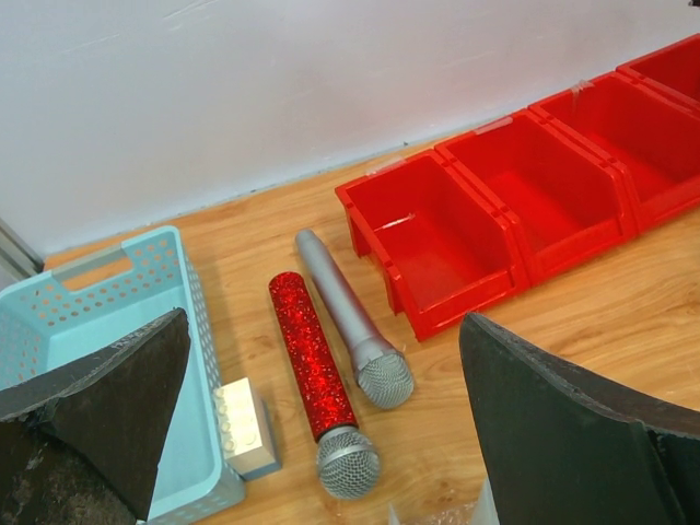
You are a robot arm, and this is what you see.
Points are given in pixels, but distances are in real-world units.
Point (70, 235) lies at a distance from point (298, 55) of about 40.3 centimetres.
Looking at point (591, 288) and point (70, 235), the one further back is point (70, 235).
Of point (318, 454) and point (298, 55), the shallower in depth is point (318, 454).
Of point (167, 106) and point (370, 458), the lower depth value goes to point (370, 458).
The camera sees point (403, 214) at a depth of 56.2 centimetres.
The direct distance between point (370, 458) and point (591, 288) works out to 27.6 centimetres.
